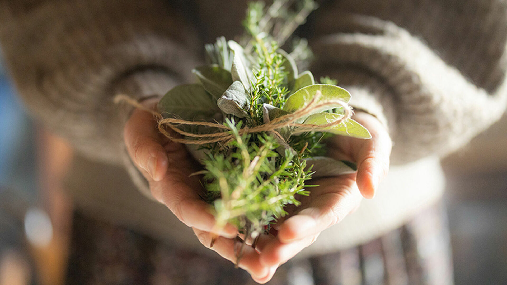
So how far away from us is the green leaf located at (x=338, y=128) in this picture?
Approximately 0.345 m

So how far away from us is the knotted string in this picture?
Approximately 0.339 m

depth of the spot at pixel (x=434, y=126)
Approximately 0.518 m

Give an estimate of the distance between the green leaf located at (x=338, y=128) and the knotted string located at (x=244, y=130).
Approximately 0.075 m

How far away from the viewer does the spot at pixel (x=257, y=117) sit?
Approximately 0.354 m

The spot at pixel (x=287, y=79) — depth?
Approximately 0.407 m

